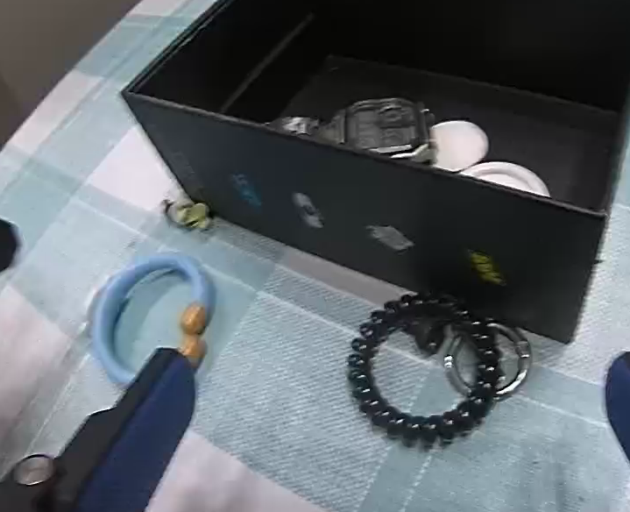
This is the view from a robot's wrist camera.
viewer distance to the point at (282, 208):
195 millimetres.
Distance (the point at (48, 112), the point at (625, 43)):
364 millimetres.
lens-to-point at (624, 195) distance:
189 millimetres.
distance camera to the point at (48, 112):
351 millimetres.
the point at (625, 43) z distance from camera:
176 millimetres.
